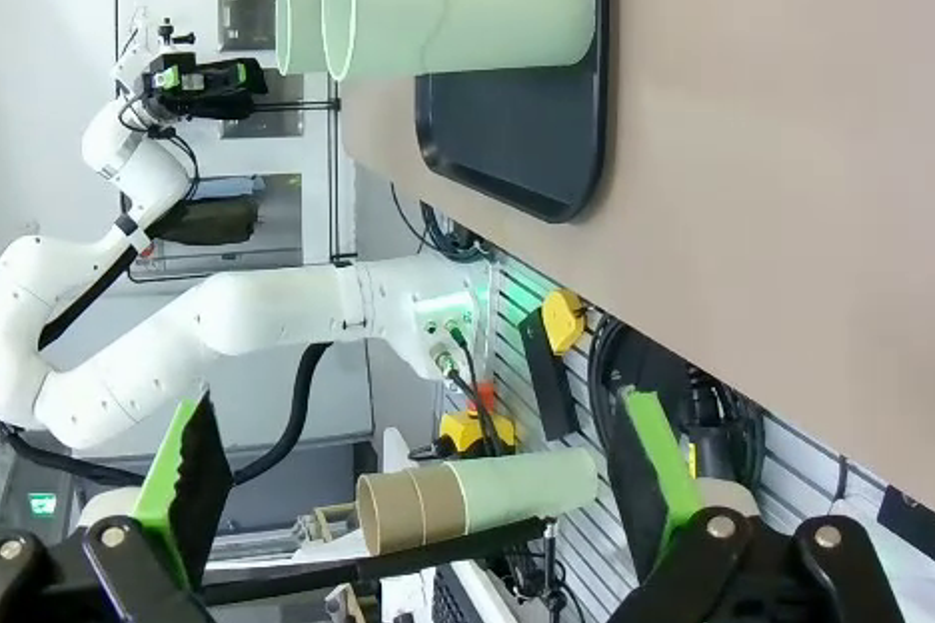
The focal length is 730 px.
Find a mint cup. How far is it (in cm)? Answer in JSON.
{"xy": [408, 10], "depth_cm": 38.9}
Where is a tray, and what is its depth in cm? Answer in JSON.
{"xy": [524, 136], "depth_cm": 53.8}
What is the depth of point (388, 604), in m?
1.305
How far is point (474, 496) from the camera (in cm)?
67.7
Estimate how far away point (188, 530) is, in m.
0.112
